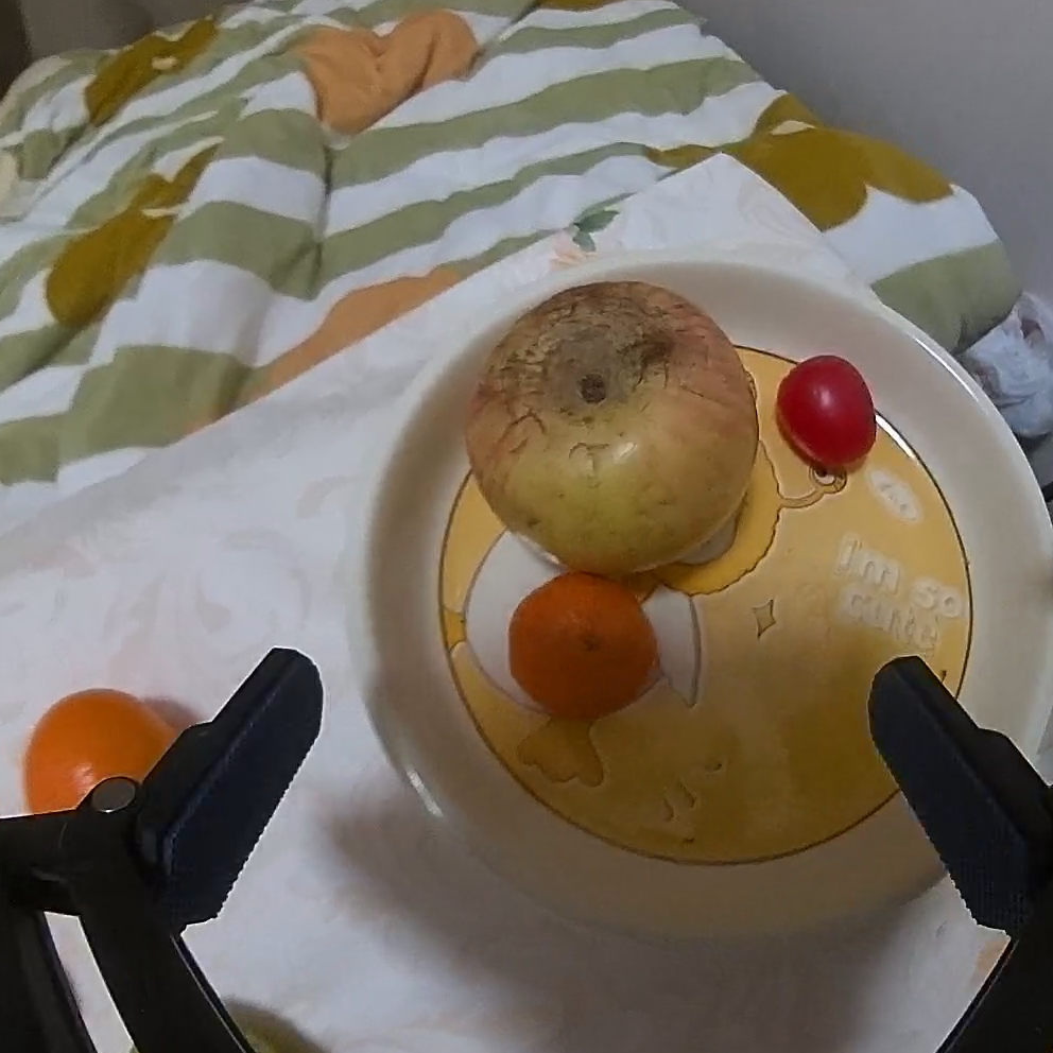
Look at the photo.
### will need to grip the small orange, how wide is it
About 1.4 in, judging by the image.

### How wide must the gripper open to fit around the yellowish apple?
I'd say 2.6 in.

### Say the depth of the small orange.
5.7 in or so.

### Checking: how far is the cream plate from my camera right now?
6.9 in, roughly.

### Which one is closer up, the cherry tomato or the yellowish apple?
The yellowish apple is closest.

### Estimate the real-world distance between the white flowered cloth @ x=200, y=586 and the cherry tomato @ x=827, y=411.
Looks like 8.0 in.

